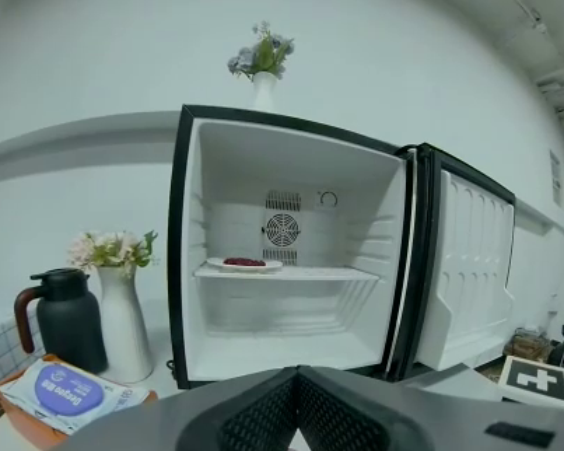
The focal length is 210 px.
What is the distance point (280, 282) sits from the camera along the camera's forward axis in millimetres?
531

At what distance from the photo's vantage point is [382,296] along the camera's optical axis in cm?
38.4

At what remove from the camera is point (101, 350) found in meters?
0.310

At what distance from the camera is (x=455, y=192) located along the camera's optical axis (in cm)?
35.7

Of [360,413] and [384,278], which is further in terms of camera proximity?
[384,278]

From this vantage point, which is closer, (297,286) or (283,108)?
(297,286)

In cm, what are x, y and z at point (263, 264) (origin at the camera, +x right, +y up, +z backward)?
(-3.6, -7.5, -41.2)

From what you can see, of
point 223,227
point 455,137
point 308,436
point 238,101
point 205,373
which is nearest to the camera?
point 308,436

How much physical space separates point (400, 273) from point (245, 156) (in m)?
0.379

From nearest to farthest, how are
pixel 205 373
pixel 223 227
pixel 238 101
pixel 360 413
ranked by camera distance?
pixel 360 413
pixel 205 373
pixel 223 227
pixel 238 101

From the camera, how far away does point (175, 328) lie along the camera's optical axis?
282 millimetres

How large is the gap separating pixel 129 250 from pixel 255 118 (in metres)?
0.298

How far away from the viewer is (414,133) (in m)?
0.871

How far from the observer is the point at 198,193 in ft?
1.134

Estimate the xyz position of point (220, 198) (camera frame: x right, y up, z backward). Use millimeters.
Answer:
(-147, 68, -506)

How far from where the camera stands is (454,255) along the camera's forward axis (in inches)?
13.94

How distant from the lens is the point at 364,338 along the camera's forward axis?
1.346 feet

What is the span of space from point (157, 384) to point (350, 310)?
473 mm

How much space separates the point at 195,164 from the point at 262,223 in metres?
0.248

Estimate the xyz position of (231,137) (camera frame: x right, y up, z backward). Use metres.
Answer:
(-0.083, 0.147, -0.345)

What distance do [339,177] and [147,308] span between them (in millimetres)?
749

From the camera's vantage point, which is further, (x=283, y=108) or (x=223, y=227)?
(x=283, y=108)

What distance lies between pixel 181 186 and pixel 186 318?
0.645 ft
